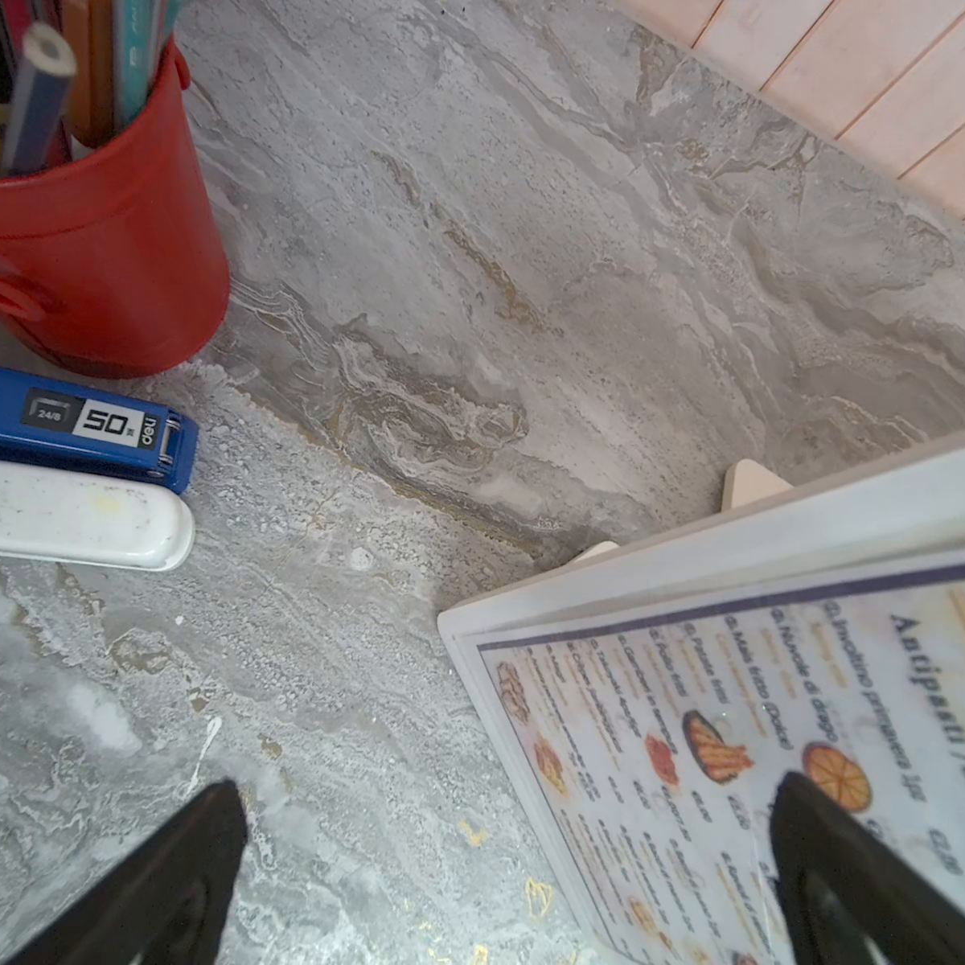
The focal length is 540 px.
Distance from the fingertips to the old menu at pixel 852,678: 8.3cm.
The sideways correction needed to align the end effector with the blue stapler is 16.9cm to the left.
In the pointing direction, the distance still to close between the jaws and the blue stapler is 11.2cm.
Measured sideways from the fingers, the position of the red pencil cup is 12.3cm to the left.
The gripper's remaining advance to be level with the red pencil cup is 11.1cm.
